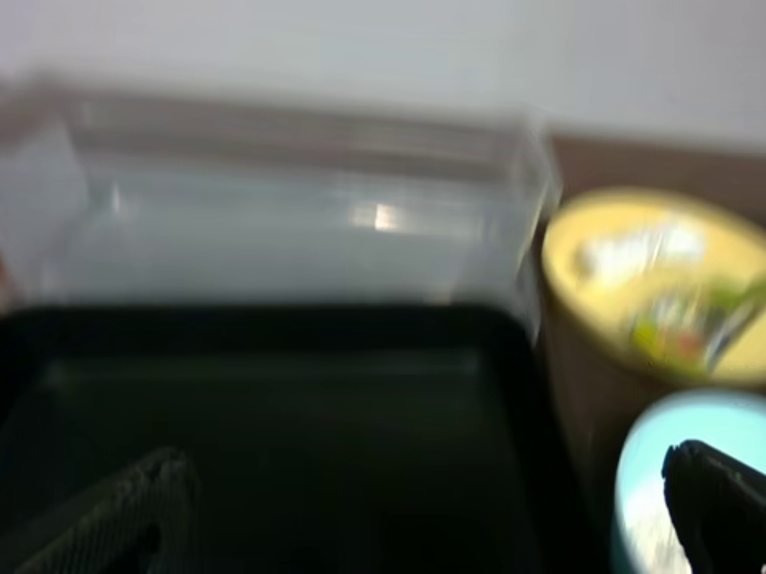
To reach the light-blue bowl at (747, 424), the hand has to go right.
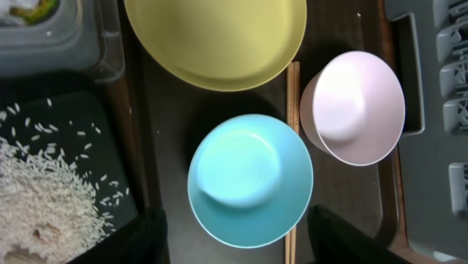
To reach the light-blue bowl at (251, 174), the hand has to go right.
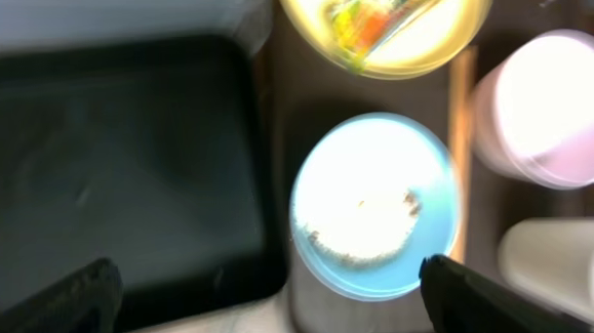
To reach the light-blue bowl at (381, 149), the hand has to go right.
